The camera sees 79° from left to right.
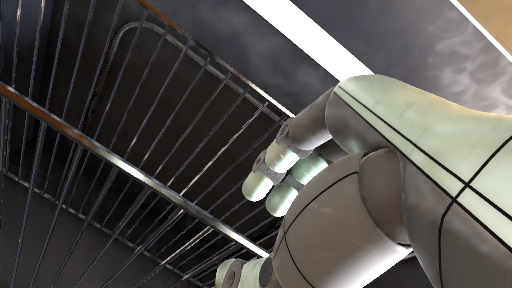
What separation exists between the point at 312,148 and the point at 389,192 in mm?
105

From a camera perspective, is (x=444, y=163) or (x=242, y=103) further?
(x=242, y=103)

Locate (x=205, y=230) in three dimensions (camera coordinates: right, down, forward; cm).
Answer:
(-3.5, 6.0, 21.7)

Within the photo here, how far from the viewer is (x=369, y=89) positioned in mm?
119

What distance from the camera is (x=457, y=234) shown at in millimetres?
63

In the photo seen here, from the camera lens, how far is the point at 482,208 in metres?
0.062

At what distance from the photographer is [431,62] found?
1.136ft

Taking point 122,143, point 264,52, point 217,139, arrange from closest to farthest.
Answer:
point 264,52, point 217,139, point 122,143

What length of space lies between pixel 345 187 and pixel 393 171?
14mm

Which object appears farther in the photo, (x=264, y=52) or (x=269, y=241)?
(x=269, y=241)

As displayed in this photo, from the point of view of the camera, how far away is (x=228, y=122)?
0.500 metres

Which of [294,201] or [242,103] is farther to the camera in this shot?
[242,103]

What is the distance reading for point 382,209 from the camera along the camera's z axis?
0.085m

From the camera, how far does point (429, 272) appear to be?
7.4cm

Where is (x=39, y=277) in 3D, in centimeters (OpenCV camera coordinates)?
(-38.3, 23.6, 55.5)

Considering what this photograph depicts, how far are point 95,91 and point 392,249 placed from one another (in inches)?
21.96

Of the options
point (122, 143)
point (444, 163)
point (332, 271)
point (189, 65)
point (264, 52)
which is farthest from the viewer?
point (122, 143)

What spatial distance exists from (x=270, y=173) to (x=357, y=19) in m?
0.225

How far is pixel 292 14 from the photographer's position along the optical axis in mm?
356

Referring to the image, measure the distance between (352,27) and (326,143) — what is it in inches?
8.09

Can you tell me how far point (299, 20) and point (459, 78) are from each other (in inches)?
7.46

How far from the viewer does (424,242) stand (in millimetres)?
73

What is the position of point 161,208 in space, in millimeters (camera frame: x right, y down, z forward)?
(-216, 148, 718)
